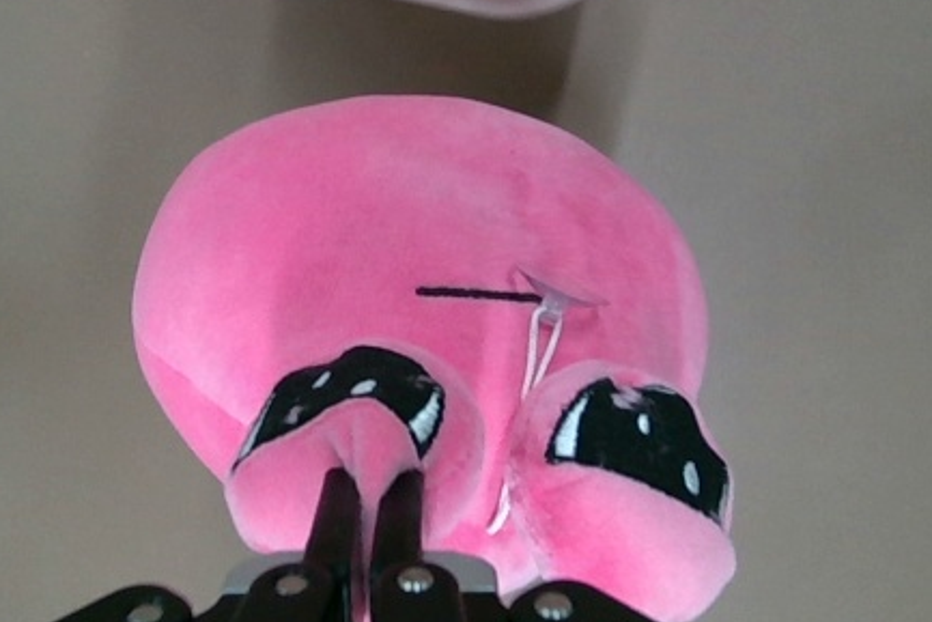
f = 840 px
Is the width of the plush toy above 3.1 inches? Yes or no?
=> Yes
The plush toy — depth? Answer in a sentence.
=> The plush toy has a depth from the camera of 8.5 inches.
